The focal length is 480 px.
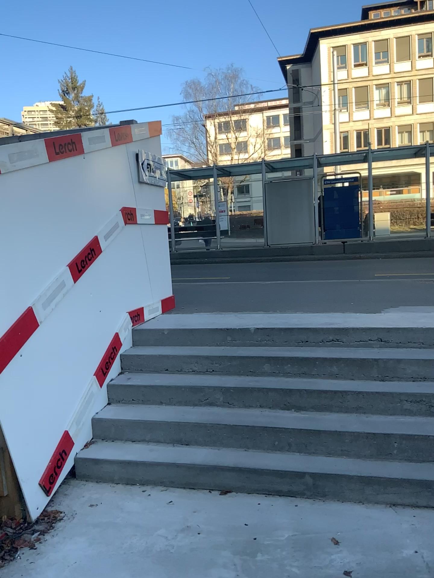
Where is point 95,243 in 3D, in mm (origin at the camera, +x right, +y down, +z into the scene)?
(-971, -312, 3857)

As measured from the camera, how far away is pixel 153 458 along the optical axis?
322 cm

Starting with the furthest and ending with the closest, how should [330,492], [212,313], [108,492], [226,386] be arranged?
[212,313], [226,386], [108,492], [330,492]

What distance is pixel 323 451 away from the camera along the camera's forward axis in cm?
314

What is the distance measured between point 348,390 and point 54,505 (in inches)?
81.7

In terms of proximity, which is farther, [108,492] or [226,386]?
[226,386]

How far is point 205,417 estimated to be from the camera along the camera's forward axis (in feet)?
11.3

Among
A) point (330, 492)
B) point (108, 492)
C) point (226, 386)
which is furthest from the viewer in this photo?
point (226, 386)

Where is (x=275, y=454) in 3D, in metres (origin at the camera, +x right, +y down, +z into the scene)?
(0.39, 1.13, 3.16)

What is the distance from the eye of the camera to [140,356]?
4.04 meters

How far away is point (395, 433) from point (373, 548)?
2.74 ft

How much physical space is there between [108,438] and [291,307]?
210 cm

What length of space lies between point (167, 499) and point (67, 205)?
209cm

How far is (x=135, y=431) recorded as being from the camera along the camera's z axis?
3.48 meters

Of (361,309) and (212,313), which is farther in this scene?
(212,313)

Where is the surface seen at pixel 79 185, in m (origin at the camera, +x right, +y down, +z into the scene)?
(-1.03, -0.73, 3.62)

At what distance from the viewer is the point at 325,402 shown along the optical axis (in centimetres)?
343

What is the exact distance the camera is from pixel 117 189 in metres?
4.37

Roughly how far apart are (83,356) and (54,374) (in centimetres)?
42

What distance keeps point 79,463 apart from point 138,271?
202 cm

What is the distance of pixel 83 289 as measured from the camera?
3652 millimetres

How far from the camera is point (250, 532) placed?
2.61 metres

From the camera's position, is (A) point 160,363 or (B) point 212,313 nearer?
(A) point 160,363
